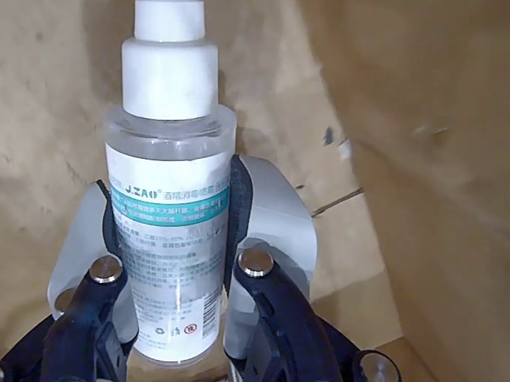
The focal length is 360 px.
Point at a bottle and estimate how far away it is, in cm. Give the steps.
Pixel: (170, 139)
Edges: (106, 145), (233, 145)
Size in the image = 233 - 106 = 127 px
Physical size ≈ 3.4 cm
Depth = focal length · physical size / size in the image = 360 · 3.4 / 127 = 9.6 cm
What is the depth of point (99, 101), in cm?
13.8
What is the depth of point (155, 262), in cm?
10.6
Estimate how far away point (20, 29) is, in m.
0.12
